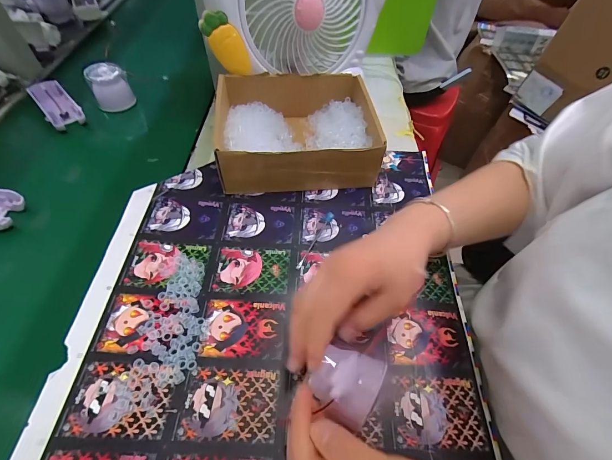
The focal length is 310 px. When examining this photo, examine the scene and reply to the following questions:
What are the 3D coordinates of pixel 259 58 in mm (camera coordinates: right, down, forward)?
(-66, -247, 461)

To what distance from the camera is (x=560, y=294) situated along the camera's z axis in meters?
0.211

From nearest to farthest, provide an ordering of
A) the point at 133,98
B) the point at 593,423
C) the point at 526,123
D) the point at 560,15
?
the point at 593,423 < the point at 133,98 < the point at 526,123 < the point at 560,15

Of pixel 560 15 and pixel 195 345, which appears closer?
pixel 195 345

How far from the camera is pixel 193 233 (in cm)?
37.5

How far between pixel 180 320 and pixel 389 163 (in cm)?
34.6

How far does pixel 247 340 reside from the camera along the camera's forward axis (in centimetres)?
30.3

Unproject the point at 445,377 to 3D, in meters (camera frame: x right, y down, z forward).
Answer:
(0.131, 0.138, 0.286)

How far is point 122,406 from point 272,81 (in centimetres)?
42.8

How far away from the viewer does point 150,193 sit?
1.309ft

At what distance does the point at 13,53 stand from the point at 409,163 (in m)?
0.645

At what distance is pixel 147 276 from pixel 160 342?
77 millimetres

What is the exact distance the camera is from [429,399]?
0.275 m

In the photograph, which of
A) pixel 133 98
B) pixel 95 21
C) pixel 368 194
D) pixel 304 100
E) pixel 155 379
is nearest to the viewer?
pixel 155 379

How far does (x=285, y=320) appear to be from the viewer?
0.317 m

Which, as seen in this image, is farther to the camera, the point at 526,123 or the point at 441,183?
the point at 441,183

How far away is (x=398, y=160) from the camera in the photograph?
463 millimetres

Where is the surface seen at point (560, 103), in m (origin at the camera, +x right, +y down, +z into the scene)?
(0.719, -0.359, 0.872)

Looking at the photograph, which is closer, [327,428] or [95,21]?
[327,428]

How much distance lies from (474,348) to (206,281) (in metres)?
0.285

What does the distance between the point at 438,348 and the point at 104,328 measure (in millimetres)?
325

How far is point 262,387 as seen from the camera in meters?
0.280

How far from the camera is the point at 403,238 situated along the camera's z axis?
0.251m
